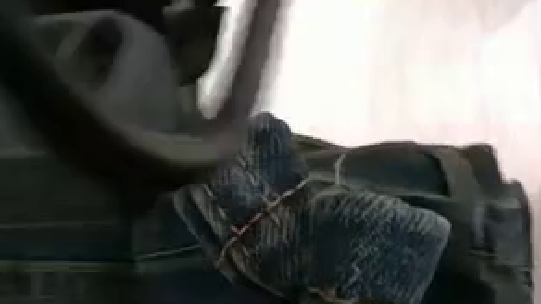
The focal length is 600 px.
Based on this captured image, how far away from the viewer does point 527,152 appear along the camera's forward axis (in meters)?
0.306

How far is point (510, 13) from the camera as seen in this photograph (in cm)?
33.7

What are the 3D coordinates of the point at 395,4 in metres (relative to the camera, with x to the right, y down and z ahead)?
(0.061, -0.071, 0.306)

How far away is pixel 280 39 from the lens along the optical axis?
0.271 metres

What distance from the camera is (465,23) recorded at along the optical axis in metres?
0.321

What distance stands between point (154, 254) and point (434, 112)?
21.0 cm

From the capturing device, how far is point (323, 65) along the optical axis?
27.6cm

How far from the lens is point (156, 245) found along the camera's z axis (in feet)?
0.363

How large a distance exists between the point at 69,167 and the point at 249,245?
1.24 inches

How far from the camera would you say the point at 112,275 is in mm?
131

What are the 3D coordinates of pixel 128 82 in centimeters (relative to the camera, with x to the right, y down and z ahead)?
(-2.4, -1.1, 10.3)

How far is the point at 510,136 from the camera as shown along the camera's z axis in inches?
12.02

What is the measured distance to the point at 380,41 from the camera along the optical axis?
11.59 inches

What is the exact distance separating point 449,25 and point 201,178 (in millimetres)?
247

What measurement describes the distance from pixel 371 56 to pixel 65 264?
0.195 meters

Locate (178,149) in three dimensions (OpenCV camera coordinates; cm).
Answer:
(-1.5, 0.0, 9.9)
